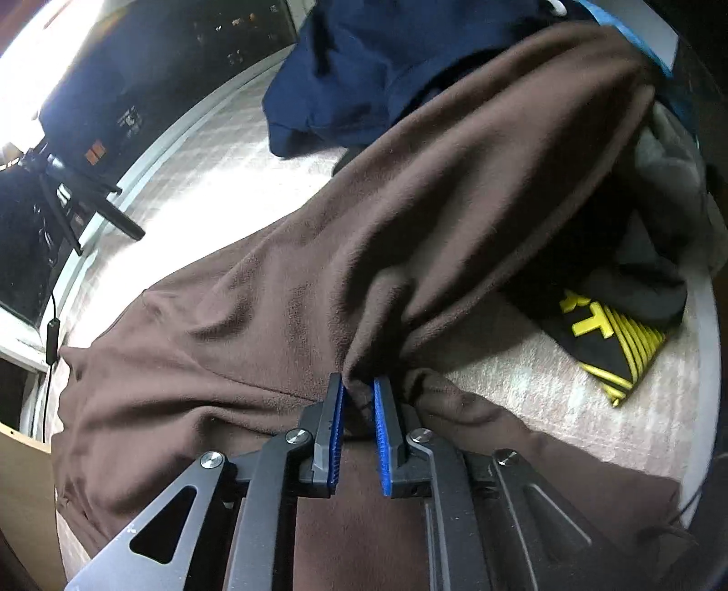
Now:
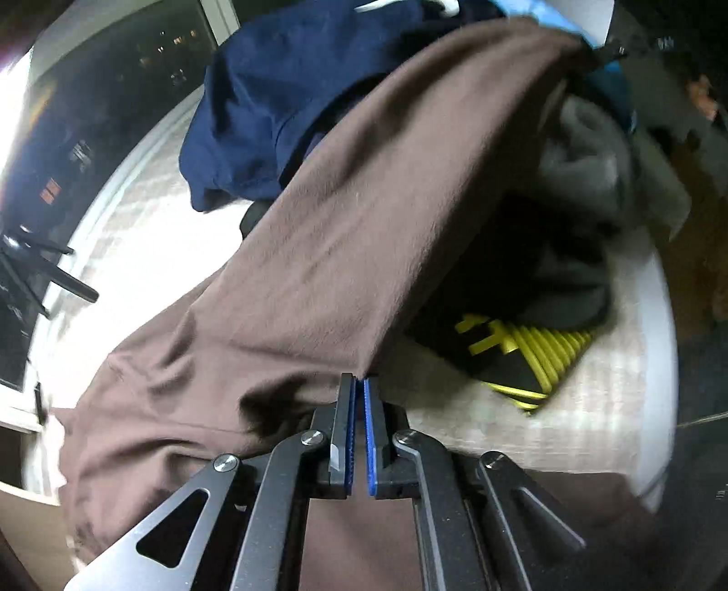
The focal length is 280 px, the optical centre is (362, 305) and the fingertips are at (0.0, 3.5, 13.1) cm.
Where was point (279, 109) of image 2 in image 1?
[394, 57]
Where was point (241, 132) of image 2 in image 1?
[343, 79]
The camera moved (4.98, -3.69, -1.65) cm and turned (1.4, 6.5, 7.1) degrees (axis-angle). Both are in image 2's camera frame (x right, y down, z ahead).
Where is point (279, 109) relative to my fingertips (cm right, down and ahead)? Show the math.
In image 1: (394, 57)
Lens distortion: too large to triangulate
Depth ≈ 19.0 cm
Right of the camera ≈ -7.1 cm
Down from the camera ≈ -16.8 cm
Offset = (right, down, depth) - fingertips = (-7.1, -16.8, 19.0) - (0.0, 3.5, 13.1) = (-7.1, -20.3, 5.9) cm
Between the fingers? no
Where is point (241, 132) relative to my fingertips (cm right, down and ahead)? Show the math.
In image 1: (343, 79)
Lens distortion: too large to triangulate
Depth ≈ 21.4 cm
Right of the camera ≈ -11.6 cm
Down from the camera ≈ -16.6 cm
Offset = (right, down, depth) - fingertips = (-11.6, -16.6, 21.4) - (0.0, 3.5, 13.1) = (-11.6, -20.1, 8.3) cm
Between the fingers? no
